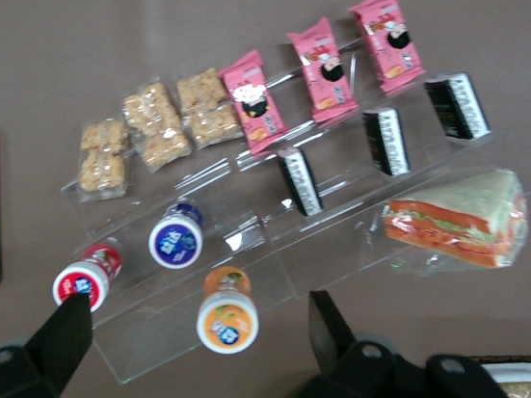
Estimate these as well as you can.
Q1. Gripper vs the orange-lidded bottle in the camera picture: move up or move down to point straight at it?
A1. down

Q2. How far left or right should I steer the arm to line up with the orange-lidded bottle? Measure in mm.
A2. right: 11mm

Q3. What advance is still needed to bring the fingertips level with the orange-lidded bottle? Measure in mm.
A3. 167mm

